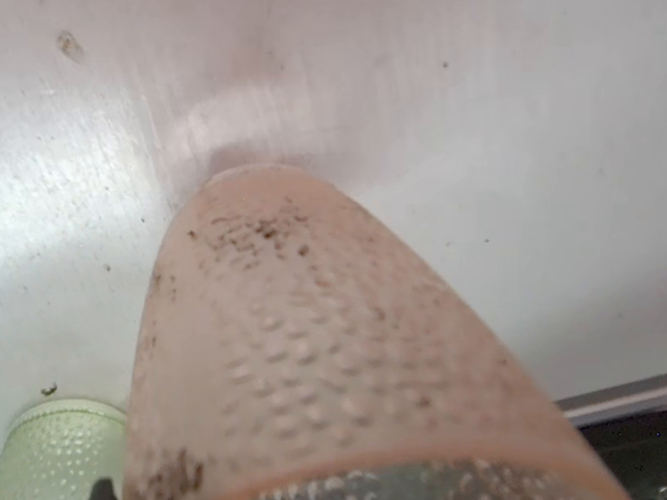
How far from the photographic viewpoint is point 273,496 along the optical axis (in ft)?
0.450

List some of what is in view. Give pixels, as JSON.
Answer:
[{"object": "pink glass", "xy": [349, 386]}]

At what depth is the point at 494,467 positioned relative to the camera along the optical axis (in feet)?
0.429

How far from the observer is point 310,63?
0.494 ft

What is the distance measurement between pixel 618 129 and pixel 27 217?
175 millimetres

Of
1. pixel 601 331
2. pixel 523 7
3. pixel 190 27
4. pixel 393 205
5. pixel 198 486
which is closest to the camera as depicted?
pixel 198 486

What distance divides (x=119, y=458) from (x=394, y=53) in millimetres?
152

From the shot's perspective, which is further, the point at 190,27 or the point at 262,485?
the point at 190,27

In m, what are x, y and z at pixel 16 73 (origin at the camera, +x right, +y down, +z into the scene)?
(-0.080, -0.043, 0.123)

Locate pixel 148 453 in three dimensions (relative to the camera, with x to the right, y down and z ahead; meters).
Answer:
(-0.027, 0.028, 0.080)

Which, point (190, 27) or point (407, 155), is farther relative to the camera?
point (407, 155)

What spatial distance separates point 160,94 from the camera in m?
0.140

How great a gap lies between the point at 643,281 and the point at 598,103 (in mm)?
74

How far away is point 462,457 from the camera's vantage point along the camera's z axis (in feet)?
0.263

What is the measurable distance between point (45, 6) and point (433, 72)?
105 mm

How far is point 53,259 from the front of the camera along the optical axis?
0.518ft

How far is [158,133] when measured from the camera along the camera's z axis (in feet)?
0.480

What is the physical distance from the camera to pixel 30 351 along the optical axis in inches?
6.91
